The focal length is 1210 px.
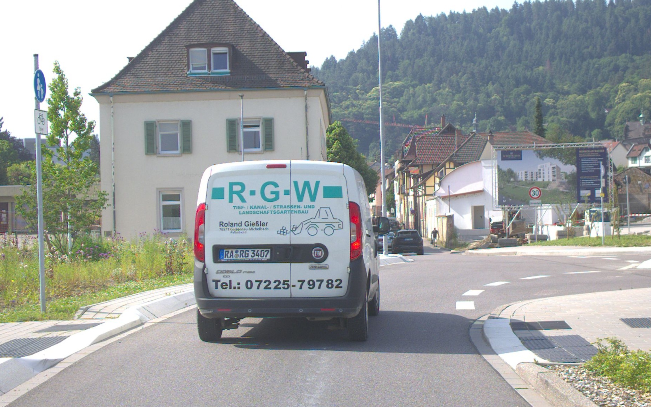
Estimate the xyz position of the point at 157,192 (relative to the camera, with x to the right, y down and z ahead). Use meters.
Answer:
(-8.65, -0.58, 62.37)

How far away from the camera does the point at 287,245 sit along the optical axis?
11644mm

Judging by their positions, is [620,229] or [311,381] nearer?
[311,381]

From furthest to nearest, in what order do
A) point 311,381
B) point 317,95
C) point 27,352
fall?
point 317,95 → point 27,352 → point 311,381

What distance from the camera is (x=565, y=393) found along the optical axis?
27.7 feet

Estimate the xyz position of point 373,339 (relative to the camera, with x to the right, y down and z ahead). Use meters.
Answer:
(0.47, 1.33, 11.98)

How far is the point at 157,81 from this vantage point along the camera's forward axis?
62.5 m

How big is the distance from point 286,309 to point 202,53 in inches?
2067

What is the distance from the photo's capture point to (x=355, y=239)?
11646 millimetres

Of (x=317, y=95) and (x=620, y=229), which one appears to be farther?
(x=317, y=95)

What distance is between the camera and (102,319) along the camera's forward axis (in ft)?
48.1

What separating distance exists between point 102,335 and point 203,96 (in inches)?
1980

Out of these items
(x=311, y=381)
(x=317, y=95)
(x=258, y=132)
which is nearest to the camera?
(x=311, y=381)

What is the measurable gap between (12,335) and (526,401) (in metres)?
6.69

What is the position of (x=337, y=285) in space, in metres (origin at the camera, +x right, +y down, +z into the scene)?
(0.11, 0.77, 11.57)

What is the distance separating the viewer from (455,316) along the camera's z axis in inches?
610

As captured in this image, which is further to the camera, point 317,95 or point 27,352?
point 317,95

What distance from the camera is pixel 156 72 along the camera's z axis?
6292 centimetres

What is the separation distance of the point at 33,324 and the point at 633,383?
8.02 m

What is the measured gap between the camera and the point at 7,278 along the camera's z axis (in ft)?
71.2

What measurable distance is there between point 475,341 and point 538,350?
1.07 metres

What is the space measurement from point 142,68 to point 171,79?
1.84m

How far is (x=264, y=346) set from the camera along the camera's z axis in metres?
12.1
